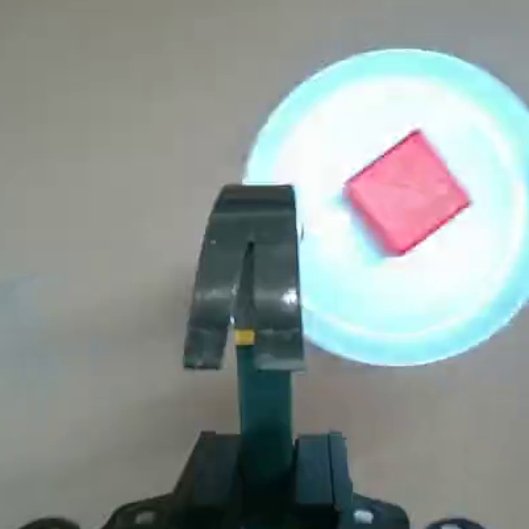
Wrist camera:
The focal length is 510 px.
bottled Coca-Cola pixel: no bottled Coca-Cola in this image
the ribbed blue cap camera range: ribbed blue cap not visible
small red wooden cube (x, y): (x=408, y=194)
